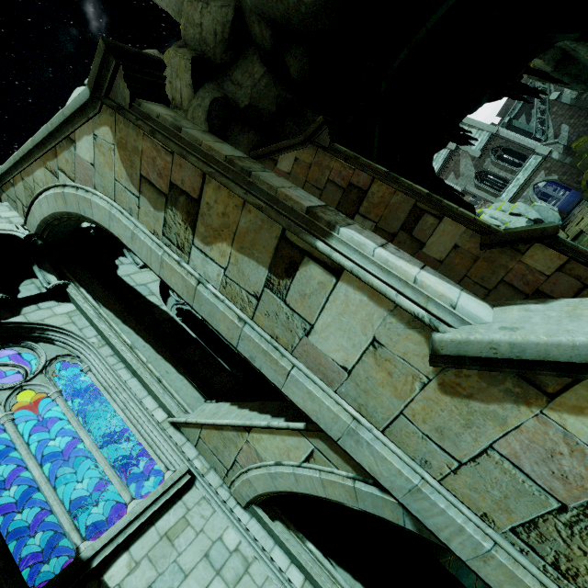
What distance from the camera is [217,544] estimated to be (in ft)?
17.0

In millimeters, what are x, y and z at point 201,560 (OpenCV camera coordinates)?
(-1556, 4497, 4953)

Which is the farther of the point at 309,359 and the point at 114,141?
the point at 114,141

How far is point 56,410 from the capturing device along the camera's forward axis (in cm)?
1069

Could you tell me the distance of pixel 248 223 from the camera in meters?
3.43

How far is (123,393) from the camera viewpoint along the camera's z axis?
6.62m

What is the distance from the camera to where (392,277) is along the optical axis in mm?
2736

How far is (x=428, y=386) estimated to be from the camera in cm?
276

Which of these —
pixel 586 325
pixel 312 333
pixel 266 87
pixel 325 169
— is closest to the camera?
pixel 586 325

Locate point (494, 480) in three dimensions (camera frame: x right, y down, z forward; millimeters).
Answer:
(1820, 1695, 2666)

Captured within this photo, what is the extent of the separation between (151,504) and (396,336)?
531 cm

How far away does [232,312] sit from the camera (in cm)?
401

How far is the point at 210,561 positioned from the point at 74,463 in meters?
8.10

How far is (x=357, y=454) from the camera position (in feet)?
11.2

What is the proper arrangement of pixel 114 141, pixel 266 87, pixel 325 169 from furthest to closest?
pixel 266 87
pixel 325 169
pixel 114 141

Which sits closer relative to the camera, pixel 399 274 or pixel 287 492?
pixel 399 274

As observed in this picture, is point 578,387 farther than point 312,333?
No

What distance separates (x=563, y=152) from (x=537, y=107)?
21.0 ft

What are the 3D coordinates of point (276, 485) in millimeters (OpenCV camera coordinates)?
(-288, 3082, 4730)

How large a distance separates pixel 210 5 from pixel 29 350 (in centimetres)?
1136

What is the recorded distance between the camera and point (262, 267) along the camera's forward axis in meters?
3.51

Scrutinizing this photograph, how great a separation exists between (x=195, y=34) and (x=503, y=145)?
138 ft

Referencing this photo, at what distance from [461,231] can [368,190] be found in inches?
104
